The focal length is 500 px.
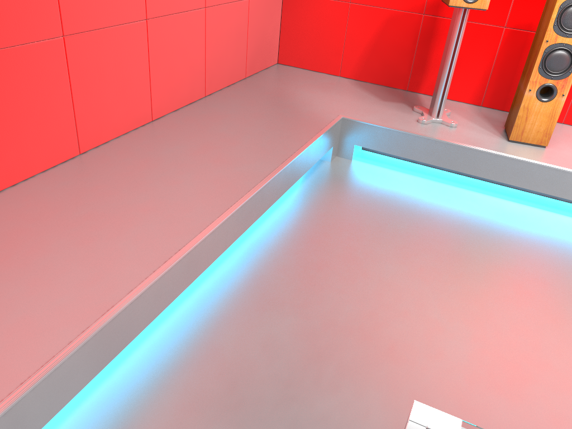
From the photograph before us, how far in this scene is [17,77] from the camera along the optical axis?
1.78 m

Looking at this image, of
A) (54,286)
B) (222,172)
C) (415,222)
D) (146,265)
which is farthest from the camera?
(415,222)

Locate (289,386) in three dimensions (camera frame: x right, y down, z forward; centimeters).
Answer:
(1, 53, 151)

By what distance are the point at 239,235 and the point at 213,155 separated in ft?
1.59

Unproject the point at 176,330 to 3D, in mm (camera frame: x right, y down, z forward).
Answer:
(-371, 392, 1673)

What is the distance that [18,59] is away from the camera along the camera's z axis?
176cm

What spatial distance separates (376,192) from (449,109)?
3.09 ft

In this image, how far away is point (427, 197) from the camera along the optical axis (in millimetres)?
2651

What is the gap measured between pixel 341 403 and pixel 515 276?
107cm

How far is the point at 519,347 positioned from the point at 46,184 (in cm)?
186

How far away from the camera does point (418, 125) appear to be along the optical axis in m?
2.87

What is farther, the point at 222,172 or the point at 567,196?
the point at 567,196

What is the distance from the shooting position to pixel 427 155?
276cm

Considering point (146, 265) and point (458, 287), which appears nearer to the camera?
point (146, 265)

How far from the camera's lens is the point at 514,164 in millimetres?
2588

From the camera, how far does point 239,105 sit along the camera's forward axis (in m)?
2.89

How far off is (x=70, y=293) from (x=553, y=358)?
1596mm

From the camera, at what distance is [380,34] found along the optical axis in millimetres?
3345

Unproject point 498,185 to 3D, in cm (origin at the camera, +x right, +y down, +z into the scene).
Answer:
(123, -17, 286)

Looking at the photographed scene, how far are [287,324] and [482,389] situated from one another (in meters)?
0.66

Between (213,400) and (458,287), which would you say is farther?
(458,287)

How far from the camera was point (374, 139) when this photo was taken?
9.36ft

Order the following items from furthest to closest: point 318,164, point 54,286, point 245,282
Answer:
point 318,164 > point 245,282 > point 54,286
